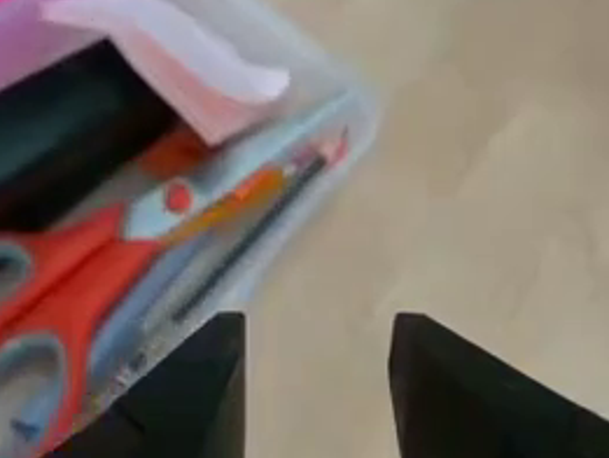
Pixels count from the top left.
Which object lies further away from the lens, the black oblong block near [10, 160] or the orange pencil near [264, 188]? orange pencil
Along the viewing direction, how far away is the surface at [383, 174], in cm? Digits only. 32.1
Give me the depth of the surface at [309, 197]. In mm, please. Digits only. 272
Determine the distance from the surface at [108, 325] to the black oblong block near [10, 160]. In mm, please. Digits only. 57
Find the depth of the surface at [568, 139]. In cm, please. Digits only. 36.5
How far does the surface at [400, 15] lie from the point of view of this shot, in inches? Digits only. 14.4
